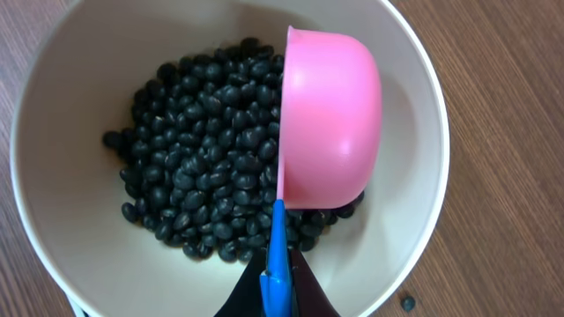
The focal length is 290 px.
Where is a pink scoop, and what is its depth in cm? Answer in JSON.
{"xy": [331, 93], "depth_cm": 10.1}
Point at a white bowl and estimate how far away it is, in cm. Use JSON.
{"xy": [128, 276], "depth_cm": 12.1}
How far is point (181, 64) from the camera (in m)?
0.161
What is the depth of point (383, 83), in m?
0.142
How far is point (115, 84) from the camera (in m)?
0.143
